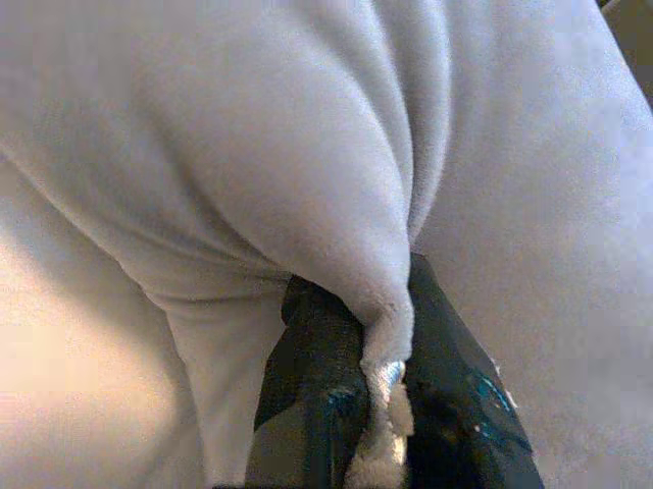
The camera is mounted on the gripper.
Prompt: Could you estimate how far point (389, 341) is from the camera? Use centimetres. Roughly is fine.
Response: 6 centimeters

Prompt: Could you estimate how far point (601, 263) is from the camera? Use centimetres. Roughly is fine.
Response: 10 centimeters

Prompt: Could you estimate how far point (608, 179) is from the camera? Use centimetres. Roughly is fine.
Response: 10 centimeters

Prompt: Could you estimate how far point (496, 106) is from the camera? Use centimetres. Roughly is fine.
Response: 10 centimeters

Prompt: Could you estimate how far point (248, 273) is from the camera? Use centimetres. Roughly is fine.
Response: 9 centimeters

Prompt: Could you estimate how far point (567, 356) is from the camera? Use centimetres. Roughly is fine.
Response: 9 centimeters

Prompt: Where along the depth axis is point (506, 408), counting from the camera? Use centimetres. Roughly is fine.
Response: 6 centimeters

